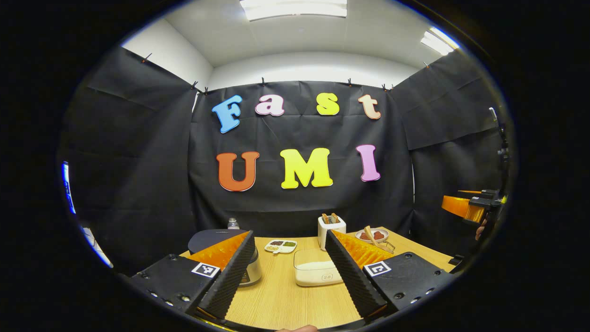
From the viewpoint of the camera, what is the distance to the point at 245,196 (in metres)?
0.929

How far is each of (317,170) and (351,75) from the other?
1226 mm

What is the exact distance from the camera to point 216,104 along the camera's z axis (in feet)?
3.493

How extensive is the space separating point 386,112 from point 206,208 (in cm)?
160.2

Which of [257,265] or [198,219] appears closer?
[257,265]

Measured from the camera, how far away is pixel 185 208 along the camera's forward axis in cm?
83.3

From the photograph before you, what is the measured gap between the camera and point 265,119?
1.049 m

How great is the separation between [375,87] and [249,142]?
1.228 meters

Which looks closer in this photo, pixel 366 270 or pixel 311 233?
pixel 366 270

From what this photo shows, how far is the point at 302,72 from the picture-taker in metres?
1.256

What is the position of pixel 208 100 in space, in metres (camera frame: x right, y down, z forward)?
(-0.770, -0.674, 1.067)

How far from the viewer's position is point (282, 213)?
922mm

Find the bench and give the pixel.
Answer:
(281,298)

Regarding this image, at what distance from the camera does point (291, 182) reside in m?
0.968

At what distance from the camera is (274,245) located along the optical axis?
27.49 inches

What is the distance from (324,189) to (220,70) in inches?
83.90

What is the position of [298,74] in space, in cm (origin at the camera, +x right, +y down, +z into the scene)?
(3.2, -104.8, 125.1)

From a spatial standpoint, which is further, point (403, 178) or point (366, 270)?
point (403, 178)

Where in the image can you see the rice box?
[316,273]
